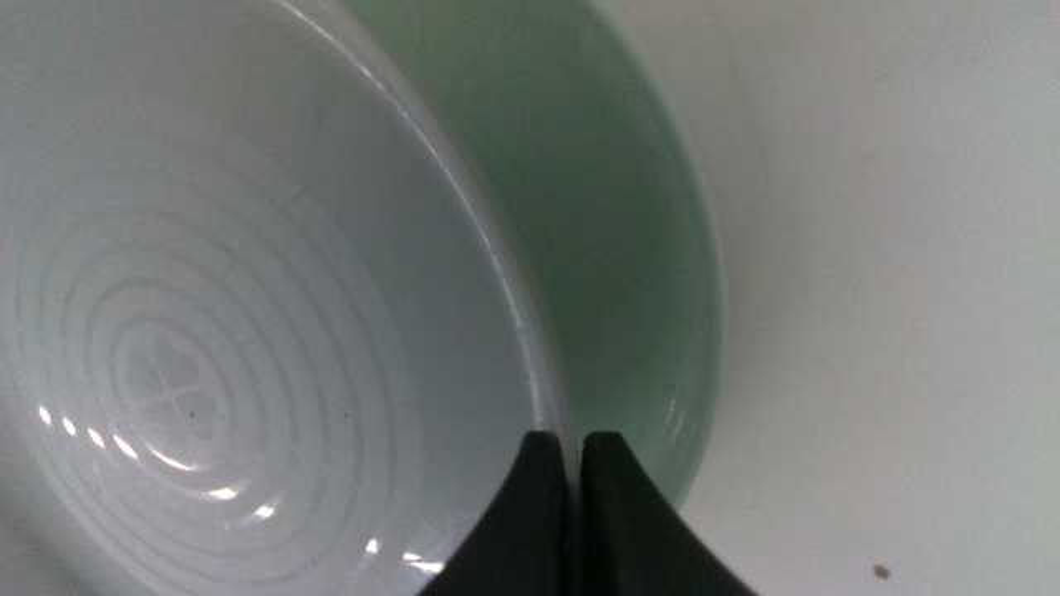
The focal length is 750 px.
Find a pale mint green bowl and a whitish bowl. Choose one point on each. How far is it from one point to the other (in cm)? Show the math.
Pale mint green bowl: pixel (613, 249), depth ≈ 17.7 cm
Whitish bowl: pixel (216, 331), depth ≈ 15.5 cm
Offset in the image plane ≈ 8.6 cm
Depth offset = 17.7 − 15.5 = 2.2 cm
Distance = √(offset in the image plane² + depth offset²) = √(8.6² + 2.2²) = 8.9 cm
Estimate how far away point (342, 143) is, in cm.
13.3
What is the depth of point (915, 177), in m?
0.156
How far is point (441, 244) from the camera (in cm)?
13.6
